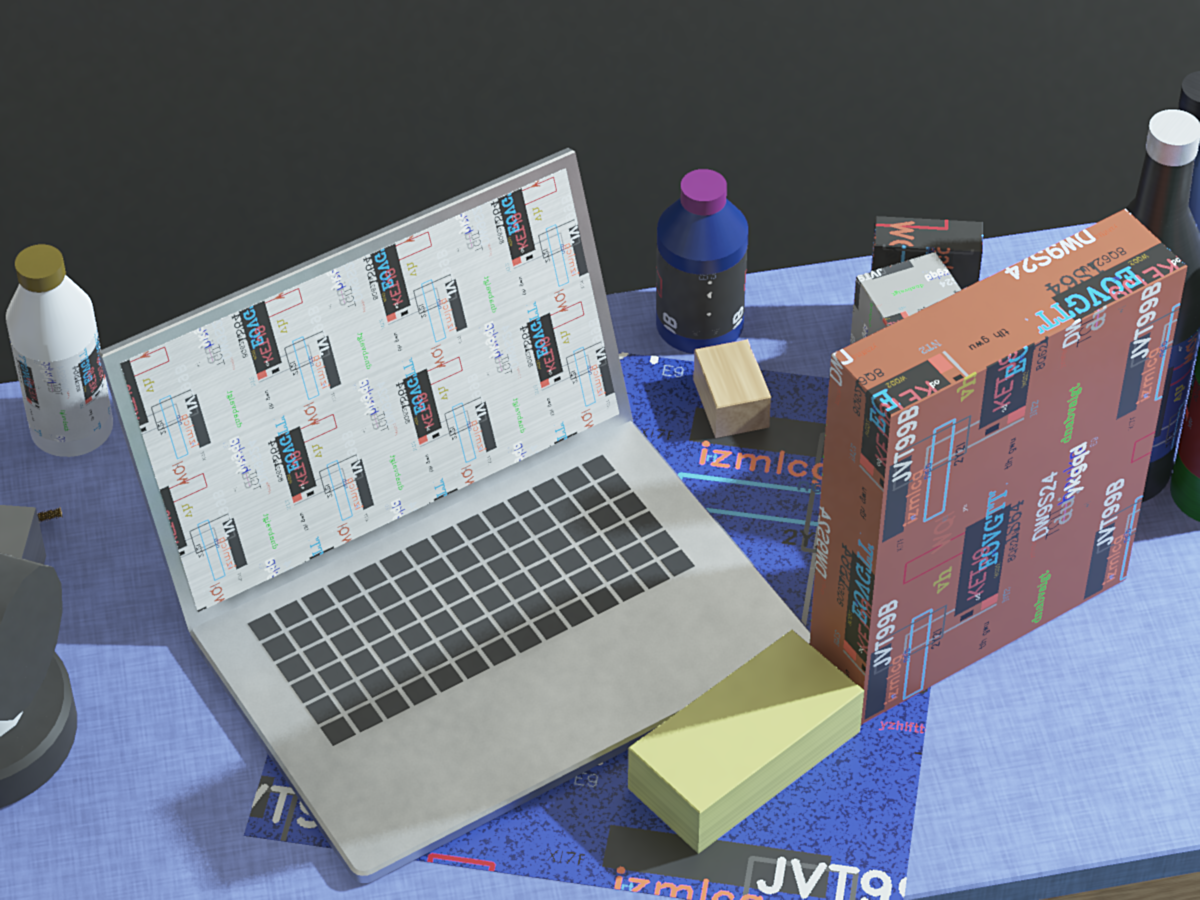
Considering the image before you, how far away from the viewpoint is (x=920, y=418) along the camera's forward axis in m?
1.727

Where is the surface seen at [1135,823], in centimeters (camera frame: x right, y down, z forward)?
(32.1, 22.4, 187.8)

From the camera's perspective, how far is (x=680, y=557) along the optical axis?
1997mm

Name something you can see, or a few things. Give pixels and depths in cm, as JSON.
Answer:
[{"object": "bottle", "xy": [701, 266], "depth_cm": 206.6}, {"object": "box", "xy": [990, 459], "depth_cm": 180.1}]

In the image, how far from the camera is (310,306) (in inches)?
75.44

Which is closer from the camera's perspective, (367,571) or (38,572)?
(38,572)

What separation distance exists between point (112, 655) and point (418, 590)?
0.196 metres

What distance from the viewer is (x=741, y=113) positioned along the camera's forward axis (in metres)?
2.479

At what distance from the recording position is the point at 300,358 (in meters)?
1.927

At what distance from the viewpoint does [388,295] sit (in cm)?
194.1

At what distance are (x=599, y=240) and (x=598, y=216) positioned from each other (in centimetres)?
2.8

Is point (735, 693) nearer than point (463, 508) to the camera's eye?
Yes

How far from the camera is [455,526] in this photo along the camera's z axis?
6.613 feet

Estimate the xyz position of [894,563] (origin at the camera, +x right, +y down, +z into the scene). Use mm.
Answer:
(171, 66, 1817)

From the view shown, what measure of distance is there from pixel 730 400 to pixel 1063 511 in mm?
266

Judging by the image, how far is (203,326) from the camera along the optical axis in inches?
74.18

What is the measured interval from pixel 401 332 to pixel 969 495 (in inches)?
14.98

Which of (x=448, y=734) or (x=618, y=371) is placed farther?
(x=618, y=371)
